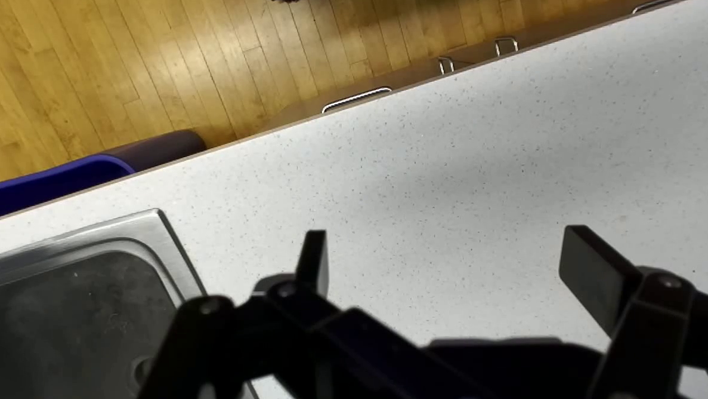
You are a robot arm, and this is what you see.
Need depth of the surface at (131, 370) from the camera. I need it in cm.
Approx. 77.6 cm
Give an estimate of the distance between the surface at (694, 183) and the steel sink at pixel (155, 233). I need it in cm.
Approx. 66.2 cm
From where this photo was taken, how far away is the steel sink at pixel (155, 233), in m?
Approx. 0.544 m
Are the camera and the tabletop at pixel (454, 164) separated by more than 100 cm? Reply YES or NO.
NO
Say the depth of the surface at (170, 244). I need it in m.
Approx. 0.549 m
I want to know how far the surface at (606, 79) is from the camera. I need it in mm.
Approx. 481 mm
